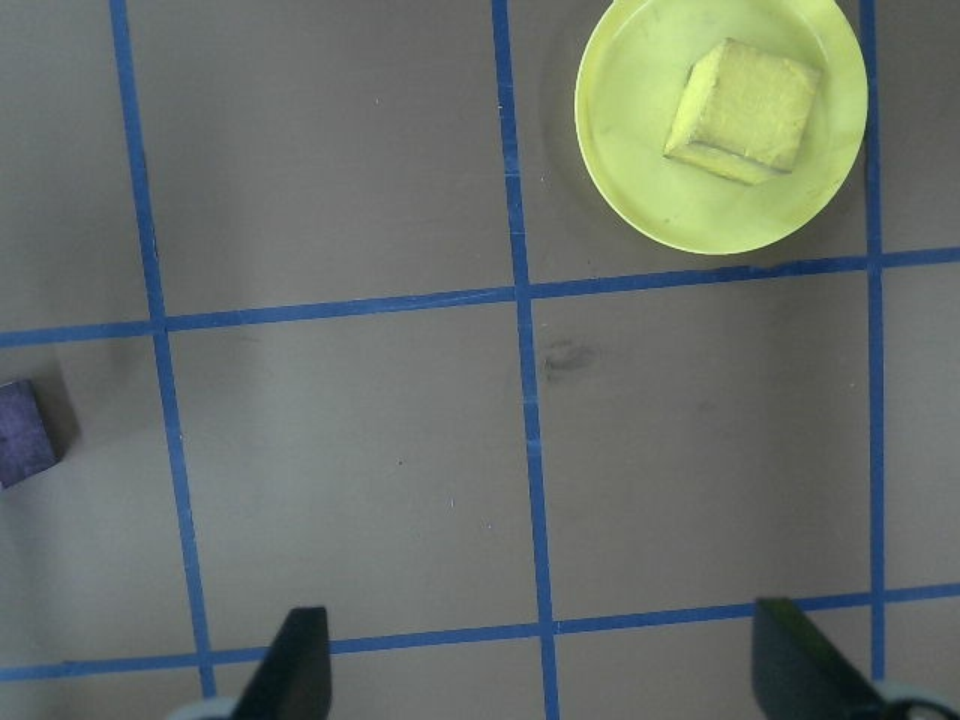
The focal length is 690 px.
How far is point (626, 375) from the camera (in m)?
0.474
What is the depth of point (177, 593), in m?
0.490
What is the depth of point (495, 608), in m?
0.495
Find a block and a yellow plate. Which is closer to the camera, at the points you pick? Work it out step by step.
Block: at (747, 98), depth ≈ 38.9 cm
Yellow plate: at (645, 45), depth ≈ 44.1 cm
Depths: 38.9 < 44.1
Closer: block
